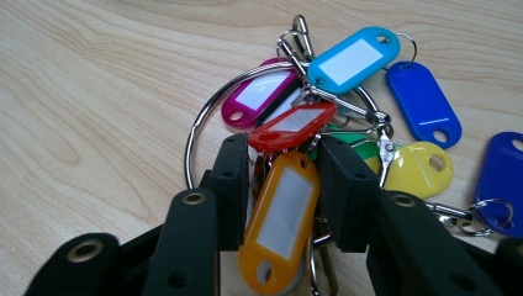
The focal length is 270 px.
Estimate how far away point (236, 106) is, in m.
0.129
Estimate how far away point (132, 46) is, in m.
0.157
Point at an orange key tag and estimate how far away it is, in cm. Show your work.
Pixel: (280, 222)
Opposite edges: (251, 214), (309, 232)
Span in pixels = sqrt((309 - 251)^2 + (232 - 214)^2) = 61 px
Real span: about 1.9 cm
Distance from the camera = focal length * real span / span in pixels = 270 * 1.9 / 61 = 8.4 cm
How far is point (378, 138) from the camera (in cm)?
11.2
